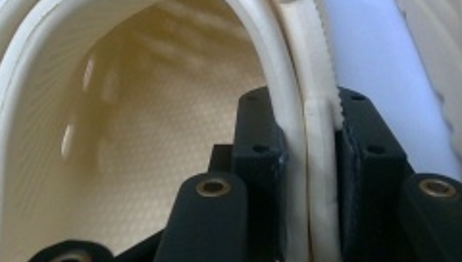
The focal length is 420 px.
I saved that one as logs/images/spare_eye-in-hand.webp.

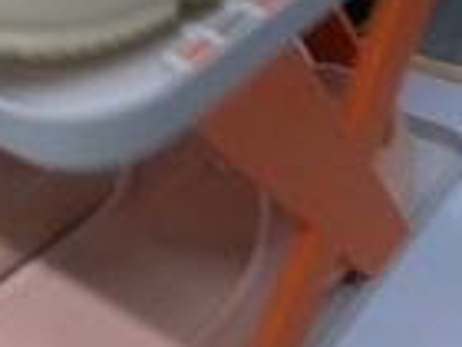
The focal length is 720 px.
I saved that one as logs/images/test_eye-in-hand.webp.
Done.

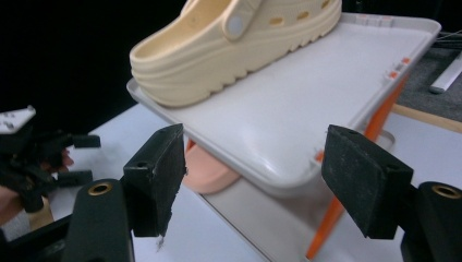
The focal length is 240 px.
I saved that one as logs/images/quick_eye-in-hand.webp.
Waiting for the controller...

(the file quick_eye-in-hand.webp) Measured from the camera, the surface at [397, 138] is 13.8 inches away.
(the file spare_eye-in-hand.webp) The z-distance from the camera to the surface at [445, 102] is 6.7 inches.
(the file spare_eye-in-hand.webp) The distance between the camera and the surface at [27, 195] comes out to 4.4 inches.
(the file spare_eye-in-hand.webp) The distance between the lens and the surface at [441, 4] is 6.7 inches.
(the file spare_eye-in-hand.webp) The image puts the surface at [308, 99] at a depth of 3.4 inches.
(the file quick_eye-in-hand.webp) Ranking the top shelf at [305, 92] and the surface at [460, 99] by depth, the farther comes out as the surface at [460, 99].
